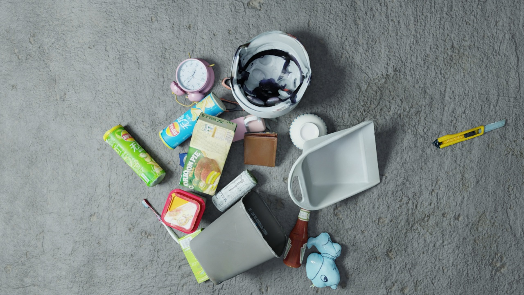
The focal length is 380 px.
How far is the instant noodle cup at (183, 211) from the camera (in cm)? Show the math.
Opposite edges: (189, 192), (175, 229)
True size parallel to the image plane ≈ 12.2 cm
Size in pixels = √((189 − 175)² + (229 − 192)²) = 40 px
Depth = focal length × true size ÷ size in pixels = 380 × 12.2 ÷ 40 = 115.9 cm
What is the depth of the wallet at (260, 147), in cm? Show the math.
Opposite edges: (262, 132), (262, 166)
True size parallel to the image plane ≈ 10.2 cm
Size in pixels = 166 − 132 = 34 px
Depth = focal length × true size ÷ size in pixels = 380 × 10.2 ÷ 34 = 114.0 cm
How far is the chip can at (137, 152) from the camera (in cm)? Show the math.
Opposite edges: (109, 129), (159, 182)
True size parallel to the image plane ≈ 23.2 cm
Size in pixels = √((159 − 109)² + (182 − 129)²) = 73 px
Depth = focal length × true size ÷ size in pixels = 380 × 23.2 ÷ 73 = 120.8 cm
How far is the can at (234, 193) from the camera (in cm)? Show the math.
Opposite edges: (215, 206), (253, 175)
True size parallel to the image plane ≈ 15.1 cm
Size in pixels = √((253 − 215)² + (206 − 175)²) = 49 px
Depth = focal length × true size ÷ size in pixels = 380 × 15.1 ÷ 49 = 117.1 cm
